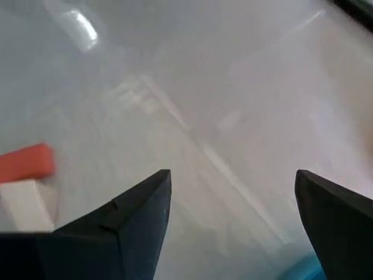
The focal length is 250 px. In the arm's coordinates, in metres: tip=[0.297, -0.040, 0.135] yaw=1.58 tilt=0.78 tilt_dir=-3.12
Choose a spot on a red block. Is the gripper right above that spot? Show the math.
Red block: at (14, 165)
Where the gripper would land: (221, 219)
Error right in the image ≈ -0.198 m
Error up in the image ≈ 0.046 m
Image right, in the arm's axes = (cos(yaw), sin(yaw)) = (cos(1.58), sin(1.58)) = (-0.009, 1.000)
Image up, in the arm's axes = (-sin(yaw), cos(yaw)) = (-1.000, -0.009)
Move = error right × image right + error up × image up = -0.198 × (-0.009, 1.000) + 0.046 × (-1.000, -0.009) = (-0.044, -0.198) m
Goal = tip + move = (0.297, -0.040) + (-0.044, -0.198) = (0.253, -0.238) m
Distance to move = √((-0.044)² + (-0.198)²) = 0.203 m
Lined up (within 0.02 m)? 0.203 ≥ 0.02, so no
